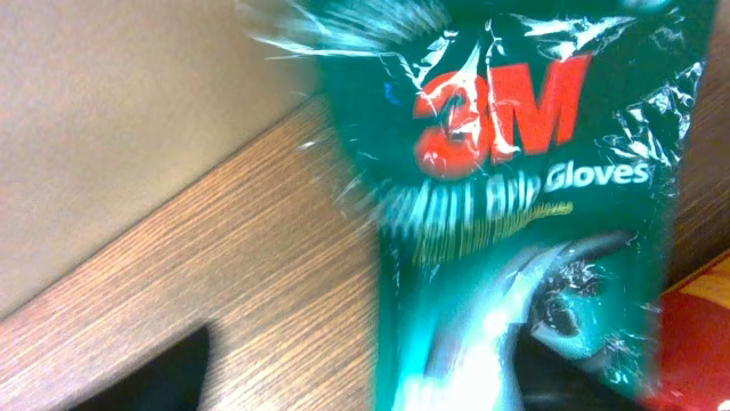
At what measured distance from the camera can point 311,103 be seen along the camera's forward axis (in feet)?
0.94

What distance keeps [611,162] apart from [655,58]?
8.1cm

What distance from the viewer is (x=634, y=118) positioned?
240mm

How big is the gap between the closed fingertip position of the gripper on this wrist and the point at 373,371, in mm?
149

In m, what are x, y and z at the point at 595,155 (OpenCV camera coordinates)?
(0.151, -0.031, 0.237)

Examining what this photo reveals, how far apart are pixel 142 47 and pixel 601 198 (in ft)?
0.91

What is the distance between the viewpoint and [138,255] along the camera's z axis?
0.27 meters

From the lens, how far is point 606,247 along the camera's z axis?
22.1 centimetres

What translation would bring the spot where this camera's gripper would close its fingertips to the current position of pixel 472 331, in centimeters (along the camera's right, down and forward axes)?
(6.5, 4.0, 12.2)

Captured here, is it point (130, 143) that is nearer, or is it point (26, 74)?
point (26, 74)

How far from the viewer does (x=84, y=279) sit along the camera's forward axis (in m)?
0.27

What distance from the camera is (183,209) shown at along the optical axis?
0.28m

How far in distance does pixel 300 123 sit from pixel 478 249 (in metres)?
0.16

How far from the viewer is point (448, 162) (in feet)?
0.82

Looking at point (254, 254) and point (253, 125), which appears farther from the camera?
point (253, 125)

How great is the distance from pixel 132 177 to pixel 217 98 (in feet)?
0.26

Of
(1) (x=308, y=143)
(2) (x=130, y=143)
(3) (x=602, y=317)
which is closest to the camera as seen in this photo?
(3) (x=602, y=317)

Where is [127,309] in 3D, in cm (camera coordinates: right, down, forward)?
(-16.4, 7.4, 25.7)

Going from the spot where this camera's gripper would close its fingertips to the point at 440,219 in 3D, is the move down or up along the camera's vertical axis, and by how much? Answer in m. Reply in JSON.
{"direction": "up", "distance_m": 0.025}

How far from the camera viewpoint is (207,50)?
0.696ft

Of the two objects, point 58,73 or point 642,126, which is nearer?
point 58,73

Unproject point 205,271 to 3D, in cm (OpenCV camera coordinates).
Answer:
(-11.0, 4.7, 26.0)

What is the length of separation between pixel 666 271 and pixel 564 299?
73 mm

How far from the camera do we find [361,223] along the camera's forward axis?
25.8 centimetres

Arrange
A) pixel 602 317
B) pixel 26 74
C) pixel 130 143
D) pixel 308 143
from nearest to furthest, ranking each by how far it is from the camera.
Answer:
1. pixel 26 74
2. pixel 602 317
3. pixel 130 143
4. pixel 308 143

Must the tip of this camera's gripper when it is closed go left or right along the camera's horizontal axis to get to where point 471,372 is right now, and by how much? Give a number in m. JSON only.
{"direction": "right", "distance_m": 0.063}

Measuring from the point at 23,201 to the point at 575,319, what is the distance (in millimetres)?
325
